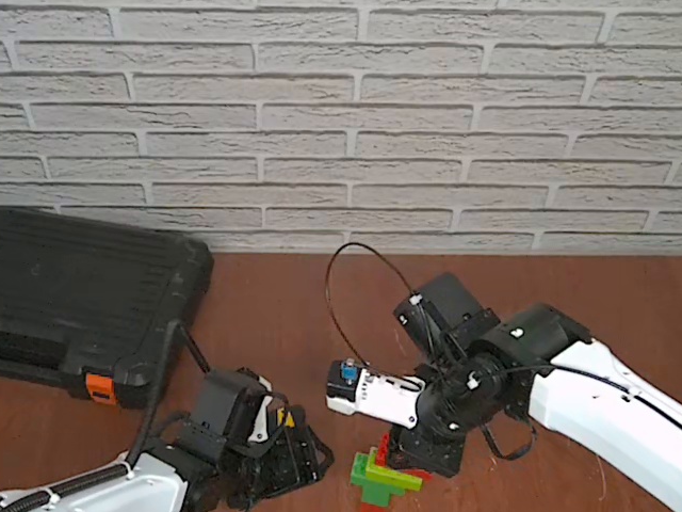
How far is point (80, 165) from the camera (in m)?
1.142
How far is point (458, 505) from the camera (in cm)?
96.1
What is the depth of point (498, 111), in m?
1.079
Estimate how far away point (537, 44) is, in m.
1.000
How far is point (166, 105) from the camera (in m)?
1.065
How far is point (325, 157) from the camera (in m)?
1.145
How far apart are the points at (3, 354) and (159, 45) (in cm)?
46.0
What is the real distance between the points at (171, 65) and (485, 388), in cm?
65.8
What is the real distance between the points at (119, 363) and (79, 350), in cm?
6.2
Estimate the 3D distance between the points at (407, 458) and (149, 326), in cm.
45.2
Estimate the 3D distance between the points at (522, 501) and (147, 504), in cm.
54.0
